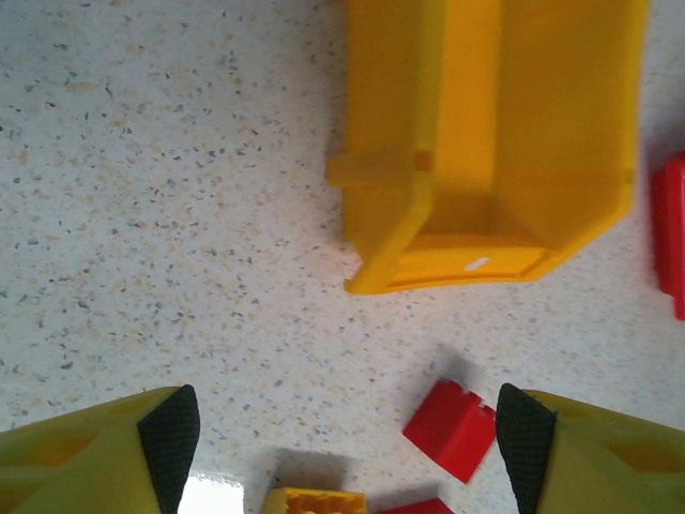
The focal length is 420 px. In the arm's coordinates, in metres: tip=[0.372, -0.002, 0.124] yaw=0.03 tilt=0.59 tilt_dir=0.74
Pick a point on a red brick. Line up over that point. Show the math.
Red brick: at (455, 428)
Where the gripper would land: (237, 307)
Error right in the image ≈ 0.108 m
Error up in the image ≈ -0.070 m
Image right, in the arm's axes = (cos(yaw), sin(yaw)) = (cos(0.03), sin(0.03)) = (1.000, 0.030)
Image up, in the arm's axes = (-sin(yaw), cos(yaw)) = (-0.030, 1.000)
Move = error right × image right + error up × image up = 0.108 × (1.000, 0.030) + (-0.070) × (-0.030, 1.000) = (0.110, -0.067) m
Goal = tip + move = (0.372, -0.002) + (0.110, -0.067) = (0.482, -0.069) m
Distance to move = √(0.110² + (-0.067)²) = 0.129 m
Lined up already (within 0.02 m)? 0.129 ≥ 0.02, so no
